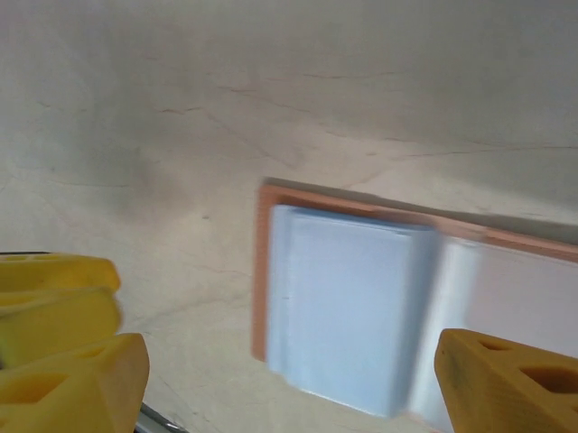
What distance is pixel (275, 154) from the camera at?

around 17.2 cm

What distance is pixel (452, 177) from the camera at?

around 14.1 cm

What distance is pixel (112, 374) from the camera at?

around 7.8 cm

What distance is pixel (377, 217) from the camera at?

around 15.7 cm

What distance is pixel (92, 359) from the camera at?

around 7.6 cm

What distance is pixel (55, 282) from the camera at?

around 15.5 cm

